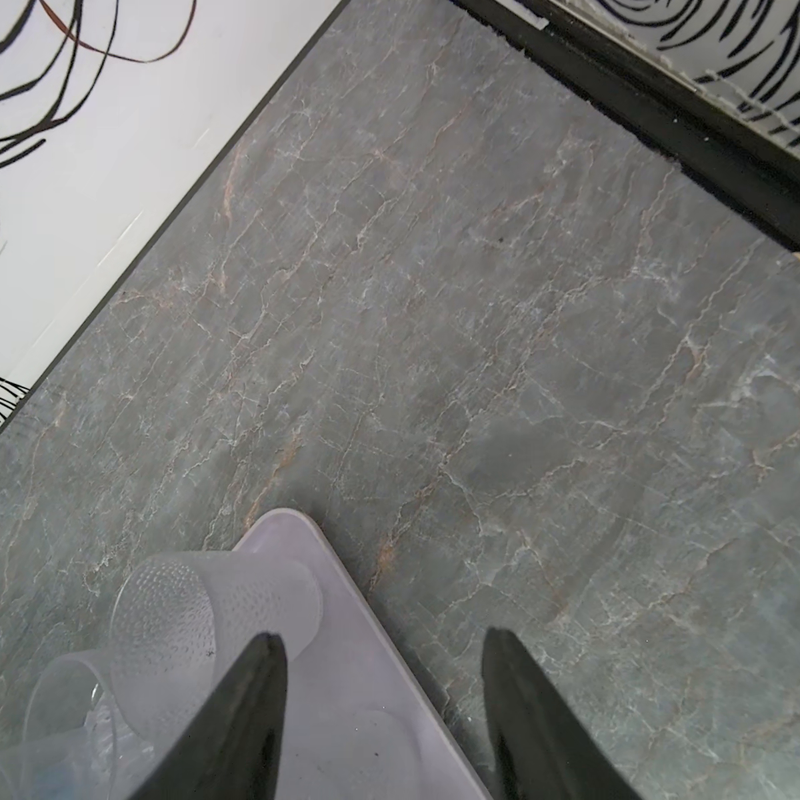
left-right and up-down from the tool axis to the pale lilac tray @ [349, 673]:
left: 0.02 metres, down: 0.17 metres
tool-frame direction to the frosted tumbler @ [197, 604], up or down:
down
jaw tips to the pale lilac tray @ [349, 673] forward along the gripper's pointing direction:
0.11 metres
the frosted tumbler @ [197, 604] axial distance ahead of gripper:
0.08 metres
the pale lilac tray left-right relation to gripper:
left
